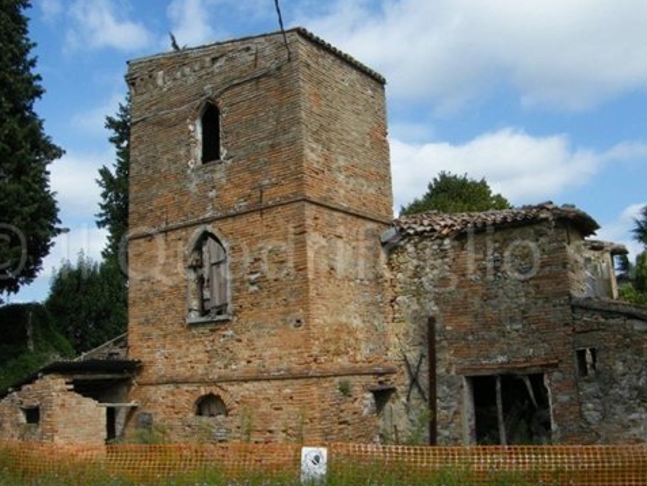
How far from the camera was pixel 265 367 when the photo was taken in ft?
39.1

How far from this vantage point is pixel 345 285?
41.5ft

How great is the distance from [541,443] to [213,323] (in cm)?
631

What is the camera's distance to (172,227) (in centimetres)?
1363

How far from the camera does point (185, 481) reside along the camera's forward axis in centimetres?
824

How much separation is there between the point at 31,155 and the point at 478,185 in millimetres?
18222

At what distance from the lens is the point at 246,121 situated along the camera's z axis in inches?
514

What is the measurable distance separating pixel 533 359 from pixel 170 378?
6654 mm

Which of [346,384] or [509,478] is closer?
[509,478]

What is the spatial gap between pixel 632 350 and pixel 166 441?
8075 mm

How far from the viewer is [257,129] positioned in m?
12.9

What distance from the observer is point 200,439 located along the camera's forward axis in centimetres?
1235

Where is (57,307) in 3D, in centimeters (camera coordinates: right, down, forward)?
(-1146, 278, 2951)

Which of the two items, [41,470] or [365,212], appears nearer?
[41,470]

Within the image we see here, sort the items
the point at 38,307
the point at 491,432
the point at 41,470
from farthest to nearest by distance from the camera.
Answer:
the point at 38,307 > the point at 491,432 > the point at 41,470

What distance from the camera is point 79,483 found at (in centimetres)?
865

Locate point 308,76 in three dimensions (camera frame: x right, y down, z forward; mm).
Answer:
(-275, -3061, 12710)

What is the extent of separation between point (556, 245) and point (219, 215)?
20.1 ft

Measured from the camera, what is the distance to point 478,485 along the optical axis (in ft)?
25.2

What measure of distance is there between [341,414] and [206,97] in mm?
6694

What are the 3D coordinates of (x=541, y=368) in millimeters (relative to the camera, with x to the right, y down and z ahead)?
(3665, 2105, 11476)

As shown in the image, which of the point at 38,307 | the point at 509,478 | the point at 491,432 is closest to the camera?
the point at 509,478
